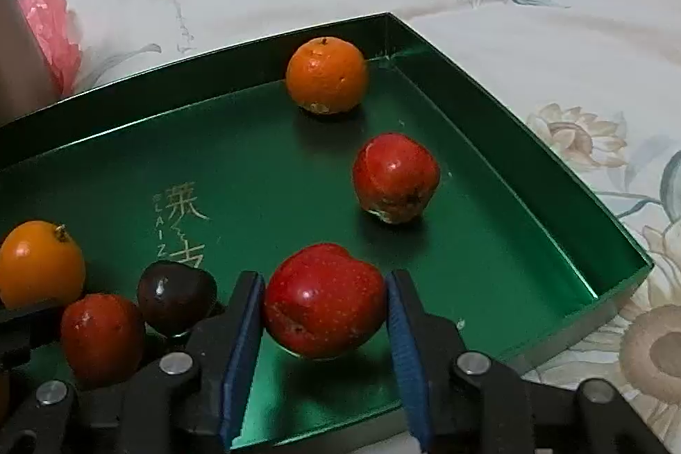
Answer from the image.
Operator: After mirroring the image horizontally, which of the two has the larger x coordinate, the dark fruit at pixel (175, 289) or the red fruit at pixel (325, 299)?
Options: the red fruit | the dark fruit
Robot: the dark fruit
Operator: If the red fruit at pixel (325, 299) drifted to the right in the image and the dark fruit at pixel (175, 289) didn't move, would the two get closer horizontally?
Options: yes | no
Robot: no
